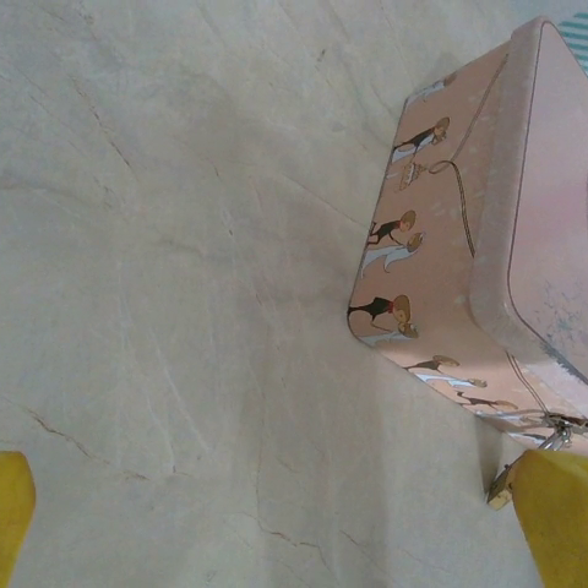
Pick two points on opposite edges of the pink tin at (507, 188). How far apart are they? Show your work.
True size ≈ 22.4 cm
Opposite edges: (507, 43), (507, 431)
Size in pixels = 431 - 43 = 388 px
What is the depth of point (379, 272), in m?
0.243
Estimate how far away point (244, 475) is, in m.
0.200
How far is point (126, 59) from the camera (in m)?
0.196
